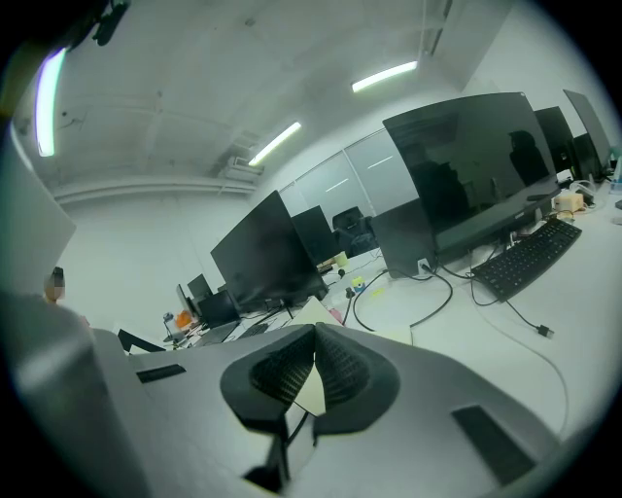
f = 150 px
Prompt: From where this photo was taken, how far away is the surface at column 362, row 326?
Response: 1.2 ft.

Prompt: Camera-to-surface at column 391, row 195 range?
Response: 8.5 ft.

Prompt: Estimate how far from the lens the surface at column 244, row 158 is.
Response: 10.3 ft.

Prompt: How long would a straight line from the surface at column 190, row 308 to the surface at column 362, row 326 be?
Response: 4.9 ft.

Prompt: The surface at column 190, row 308 or the surface at column 408, row 308: which one is farther away from the camera?
Response: The surface at column 190, row 308.

Prompt: Relative to the camera, is the surface at column 381, row 178 nearer than the surface at column 311, row 181?
Response: Yes.

Prompt: What's the straight distance from the surface at column 381, row 178 over to the surface at column 311, row 181?
Response: 4.8 ft.

